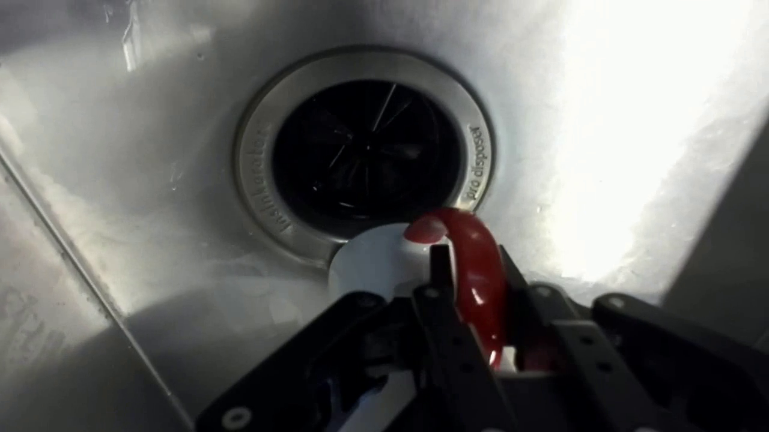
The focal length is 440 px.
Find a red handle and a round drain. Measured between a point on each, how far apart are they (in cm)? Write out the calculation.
Red handle: pixel (476, 290), depth: about 13.9 cm
Round drain: pixel (364, 152), depth: about 21.6 cm
Offset in the image plane: about 6.8 cm
Depth offset = 21.6 - 13.9 = 7.7 cm
Straight-line distance = sqrt(offset in the image plane^2 + depth offset^2) = sqrt(6.8^2 + 7.7^2) = 10.3 cm
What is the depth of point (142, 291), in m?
0.229
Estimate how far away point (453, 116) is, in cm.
18.4
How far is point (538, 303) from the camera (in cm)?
12.1
